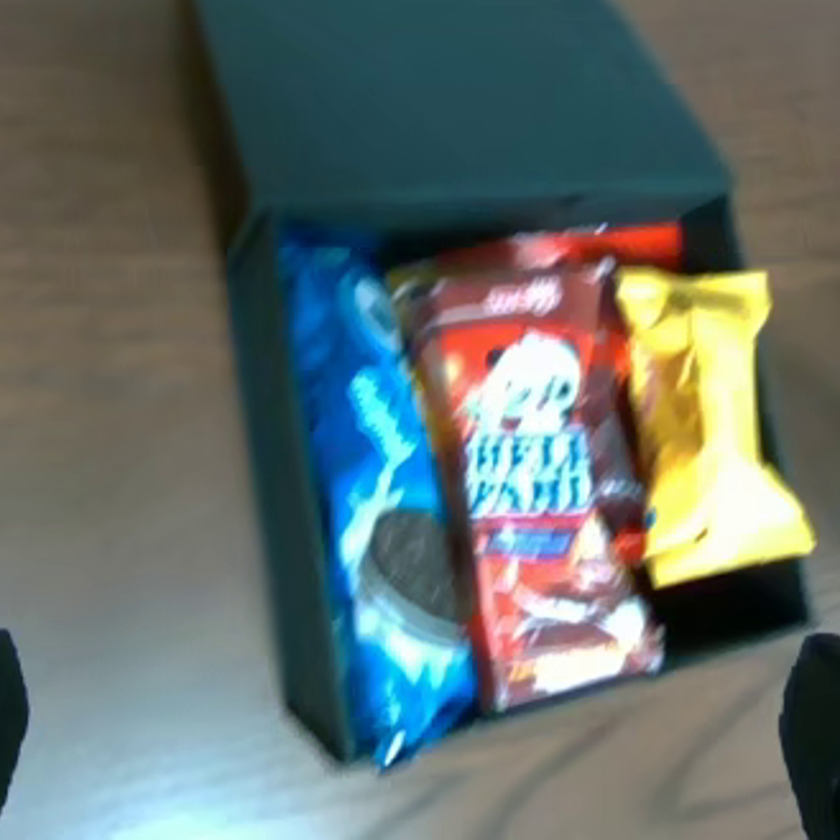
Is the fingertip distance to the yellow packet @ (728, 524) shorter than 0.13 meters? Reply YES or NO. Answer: NO
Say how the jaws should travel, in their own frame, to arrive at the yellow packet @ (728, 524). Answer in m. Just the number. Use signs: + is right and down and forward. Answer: [0.124, 0.111, 0.183]
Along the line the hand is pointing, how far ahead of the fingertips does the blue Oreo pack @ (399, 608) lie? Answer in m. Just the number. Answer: 0.127
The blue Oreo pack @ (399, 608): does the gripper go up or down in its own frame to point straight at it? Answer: down
